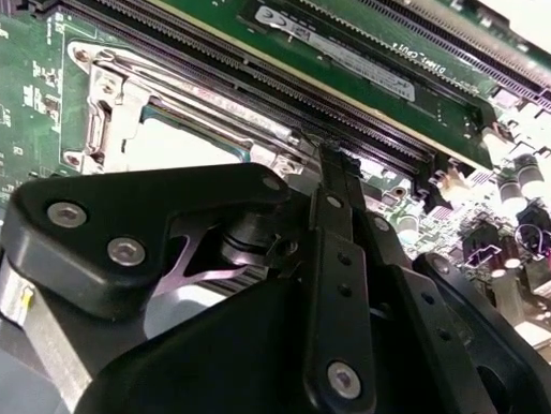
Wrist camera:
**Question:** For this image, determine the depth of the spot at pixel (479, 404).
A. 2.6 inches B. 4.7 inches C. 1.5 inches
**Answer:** A. 2.6 inches

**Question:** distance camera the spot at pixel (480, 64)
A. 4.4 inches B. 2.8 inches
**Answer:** A. 4.4 inches

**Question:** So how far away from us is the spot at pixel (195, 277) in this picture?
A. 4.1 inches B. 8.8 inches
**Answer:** A. 4.1 inches

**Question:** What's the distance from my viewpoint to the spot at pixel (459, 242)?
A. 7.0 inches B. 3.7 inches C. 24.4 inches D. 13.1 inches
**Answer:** A. 7.0 inches

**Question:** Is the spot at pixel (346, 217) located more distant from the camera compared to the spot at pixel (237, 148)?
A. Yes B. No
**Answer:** B. No

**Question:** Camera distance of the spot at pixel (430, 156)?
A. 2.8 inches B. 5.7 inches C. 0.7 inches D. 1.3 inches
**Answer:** B. 5.7 inches

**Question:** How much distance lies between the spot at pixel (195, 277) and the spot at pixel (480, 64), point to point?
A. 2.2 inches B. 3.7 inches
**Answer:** B. 3.7 inches

